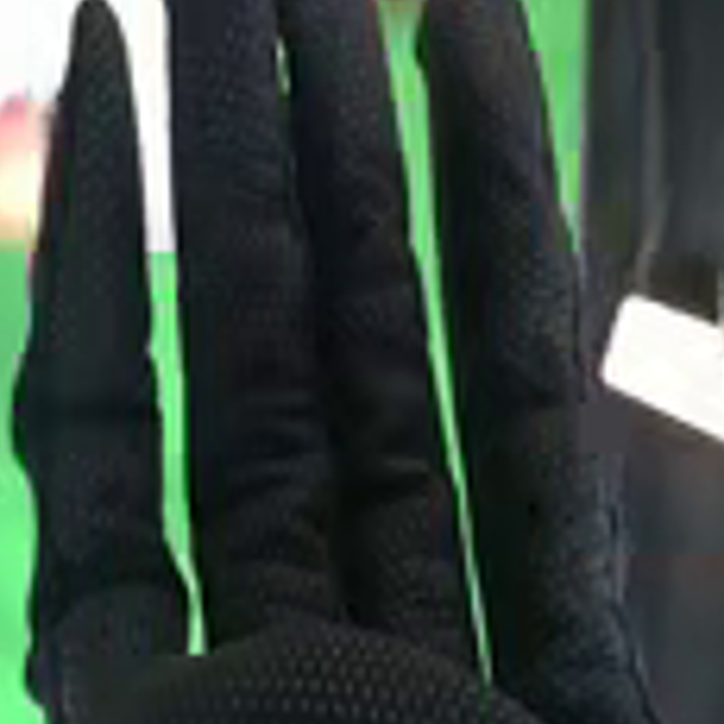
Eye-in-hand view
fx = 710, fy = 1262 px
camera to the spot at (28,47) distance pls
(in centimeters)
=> 75.3 cm.
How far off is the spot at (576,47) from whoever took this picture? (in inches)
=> 57.7 in.
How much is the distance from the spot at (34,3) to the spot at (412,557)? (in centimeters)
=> 78.3 cm.
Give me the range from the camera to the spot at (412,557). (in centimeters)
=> 9.6 cm.
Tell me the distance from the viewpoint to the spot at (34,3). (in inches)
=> 29.5 in.
